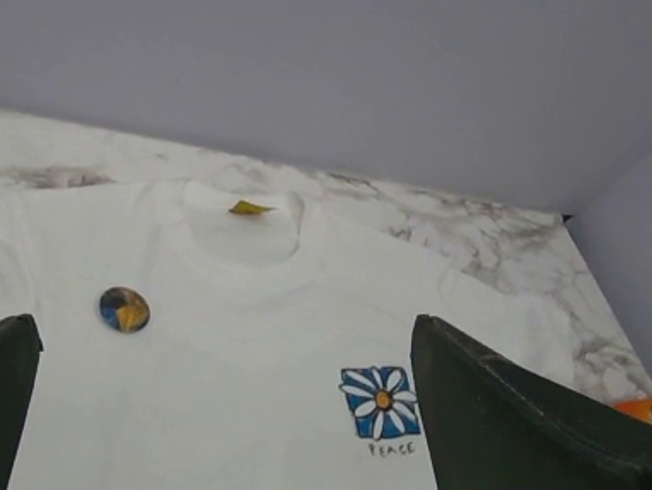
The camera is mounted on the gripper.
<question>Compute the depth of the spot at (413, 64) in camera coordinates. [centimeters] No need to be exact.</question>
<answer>~72 centimeters</answer>
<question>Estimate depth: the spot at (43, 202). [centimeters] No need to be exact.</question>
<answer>~57 centimeters</answer>
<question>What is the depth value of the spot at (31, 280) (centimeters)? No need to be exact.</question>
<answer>~52 centimeters</answer>
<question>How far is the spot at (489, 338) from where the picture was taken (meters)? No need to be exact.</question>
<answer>~0.77 meters</answer>
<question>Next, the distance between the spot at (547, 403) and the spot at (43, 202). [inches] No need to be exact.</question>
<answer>~22 inches</answer>
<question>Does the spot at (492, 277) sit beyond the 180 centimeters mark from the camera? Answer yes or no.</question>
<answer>no</answer>
